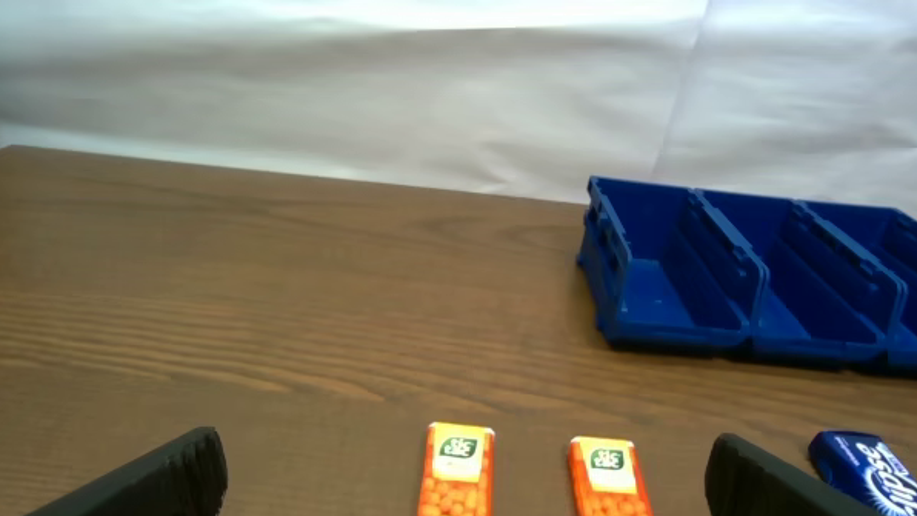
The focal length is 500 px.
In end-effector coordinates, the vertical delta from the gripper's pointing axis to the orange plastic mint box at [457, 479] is 13.7 cm down.
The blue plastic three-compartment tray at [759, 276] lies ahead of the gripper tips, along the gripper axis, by 24.9 cm.
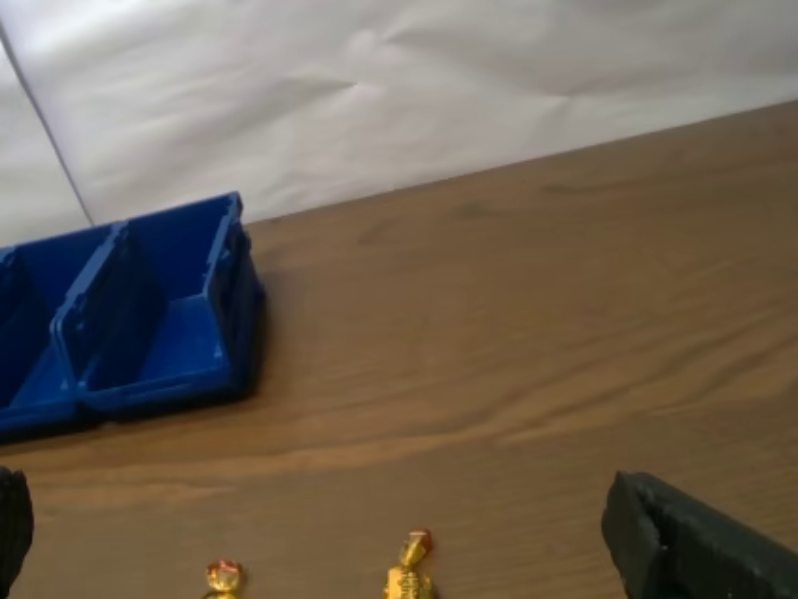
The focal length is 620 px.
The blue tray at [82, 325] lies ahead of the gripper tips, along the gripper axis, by 25.1 cm.
